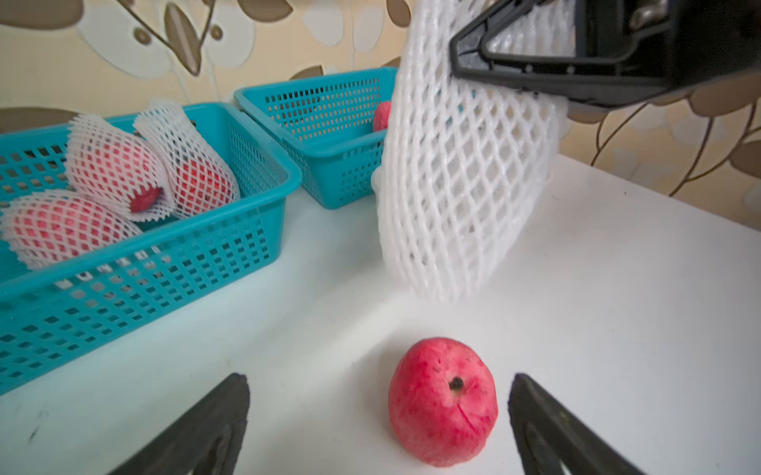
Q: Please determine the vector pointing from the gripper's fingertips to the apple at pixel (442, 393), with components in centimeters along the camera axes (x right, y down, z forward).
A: (3.8, 3.8, 6.3)
